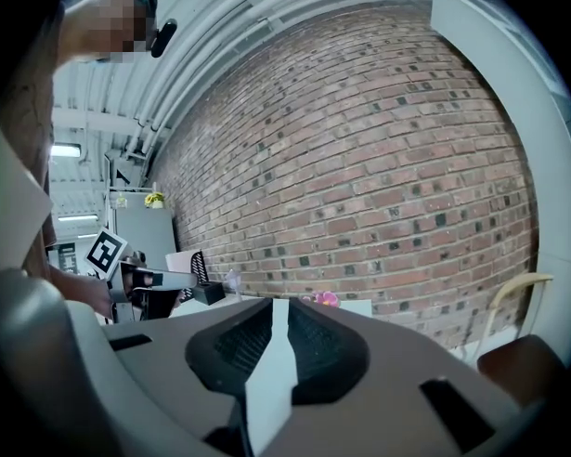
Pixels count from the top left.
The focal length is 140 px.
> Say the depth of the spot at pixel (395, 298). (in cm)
41.8 cm
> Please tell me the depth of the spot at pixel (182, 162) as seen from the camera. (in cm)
110.1 cm
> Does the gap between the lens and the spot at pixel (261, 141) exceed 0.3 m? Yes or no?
yes
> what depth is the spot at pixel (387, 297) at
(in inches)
17.1 in
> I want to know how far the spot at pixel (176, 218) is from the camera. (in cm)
118.8 cm
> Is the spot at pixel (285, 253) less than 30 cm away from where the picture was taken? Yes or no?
no
